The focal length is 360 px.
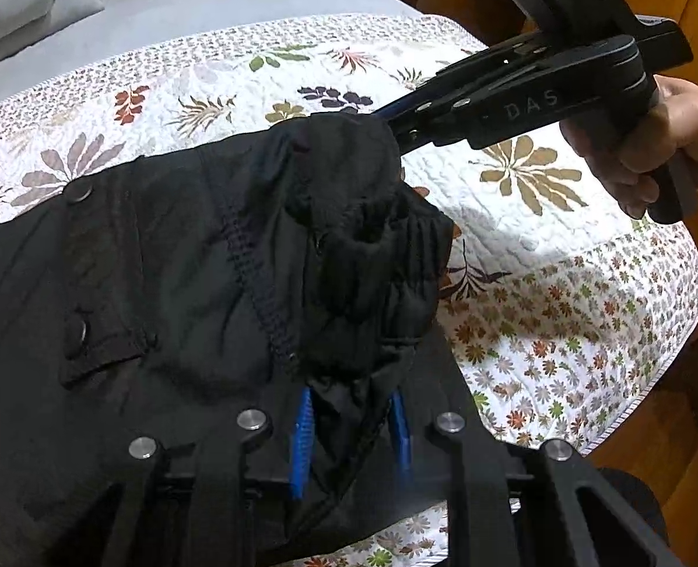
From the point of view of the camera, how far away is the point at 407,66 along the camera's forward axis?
0.462 meters

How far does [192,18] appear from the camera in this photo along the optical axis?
1.908 feet

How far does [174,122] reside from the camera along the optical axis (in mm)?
353

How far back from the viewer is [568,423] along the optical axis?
210 mm

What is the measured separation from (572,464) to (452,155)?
12.81 inches

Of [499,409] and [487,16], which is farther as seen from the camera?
[487,16]

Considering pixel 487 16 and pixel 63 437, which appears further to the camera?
pixel 487 16

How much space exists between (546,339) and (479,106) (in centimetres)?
19.5

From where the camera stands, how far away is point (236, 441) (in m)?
0.072

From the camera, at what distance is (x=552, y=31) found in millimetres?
119

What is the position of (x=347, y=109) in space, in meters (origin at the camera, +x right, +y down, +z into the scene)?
(-0.002, -0.195, 0.369)

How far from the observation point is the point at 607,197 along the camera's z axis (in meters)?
0.332

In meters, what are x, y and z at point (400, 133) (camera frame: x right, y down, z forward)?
(0.023, -0.067, 0.150)

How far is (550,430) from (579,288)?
0.430ft

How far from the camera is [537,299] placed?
258 millimetres

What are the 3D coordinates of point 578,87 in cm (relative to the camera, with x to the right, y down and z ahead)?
(8.2, -6.9, 9.4)

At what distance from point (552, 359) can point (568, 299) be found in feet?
0.205

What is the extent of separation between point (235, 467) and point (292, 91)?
424 mm

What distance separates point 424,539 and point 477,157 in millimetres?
340

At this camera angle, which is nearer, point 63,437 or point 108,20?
point 63,437

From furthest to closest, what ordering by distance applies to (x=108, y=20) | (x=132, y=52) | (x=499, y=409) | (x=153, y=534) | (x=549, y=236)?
(x=108, y=20) > (x=132, y=52) > (x=549, y=236) > (x=499, y=409) > (x=153, y=534)

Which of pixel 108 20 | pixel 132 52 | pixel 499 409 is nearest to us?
pixel 499 409

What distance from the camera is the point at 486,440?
2.99 inches
